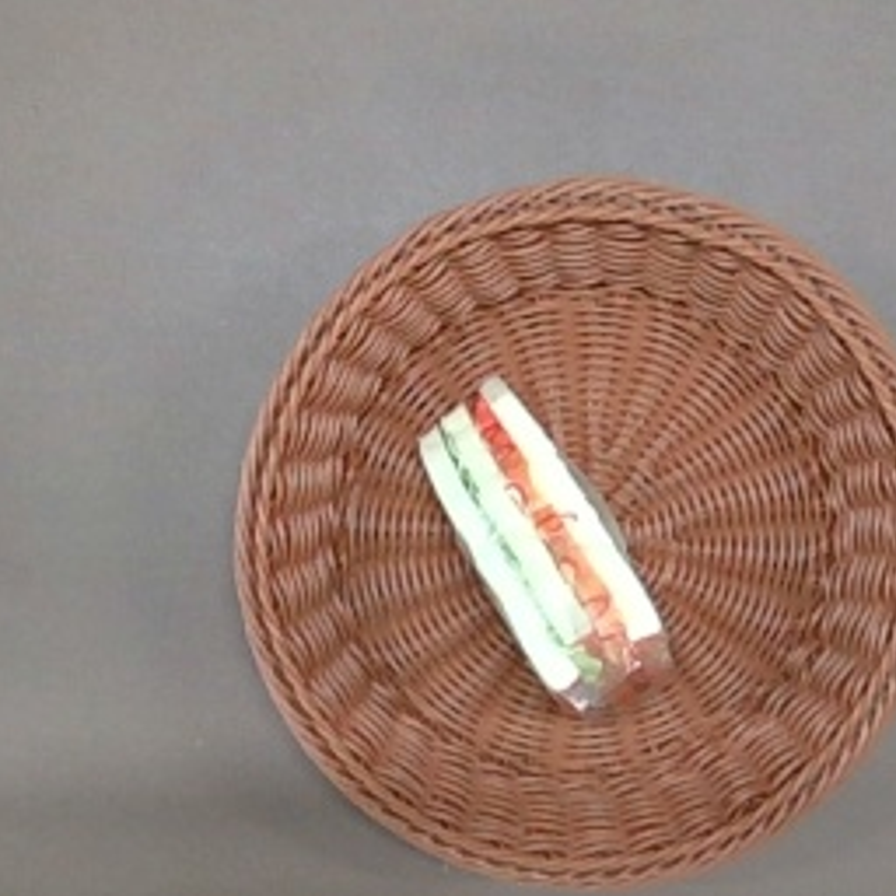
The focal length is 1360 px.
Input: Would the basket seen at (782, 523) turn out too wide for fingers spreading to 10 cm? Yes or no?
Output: Yes
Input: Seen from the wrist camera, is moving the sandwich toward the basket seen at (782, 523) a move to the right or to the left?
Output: right
